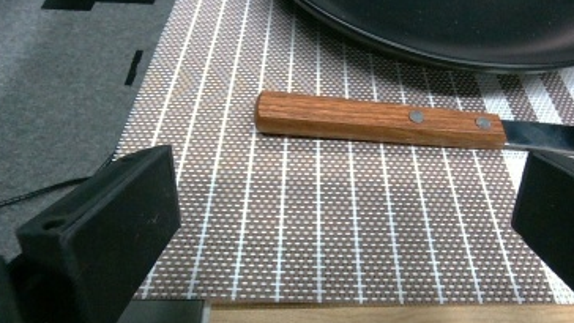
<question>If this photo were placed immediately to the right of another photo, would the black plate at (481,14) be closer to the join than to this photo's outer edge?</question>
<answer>no</answer>
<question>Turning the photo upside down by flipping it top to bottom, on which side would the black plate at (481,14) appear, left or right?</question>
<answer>right</answer>
